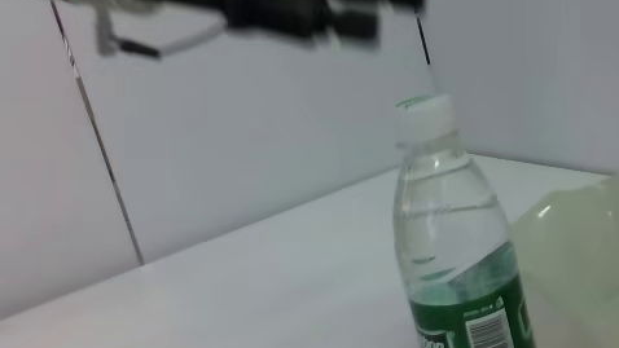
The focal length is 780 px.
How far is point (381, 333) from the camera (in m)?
0.55
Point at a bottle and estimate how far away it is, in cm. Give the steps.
Location: (456, 251)
Edges: (404, 285), (515, 257)
Span in the image = √((515 - 404)² + (285 - 257)²) = 114 px
Physical span ≈ 5.8 cm
Distance = focal length · physical span / span in the image = 780 · 5.8 / 114 = 39.7 cm
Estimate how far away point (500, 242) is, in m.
0.39
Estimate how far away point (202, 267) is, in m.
0.79
